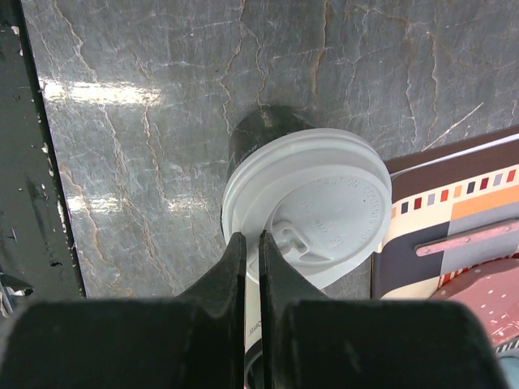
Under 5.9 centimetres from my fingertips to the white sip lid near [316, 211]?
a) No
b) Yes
b
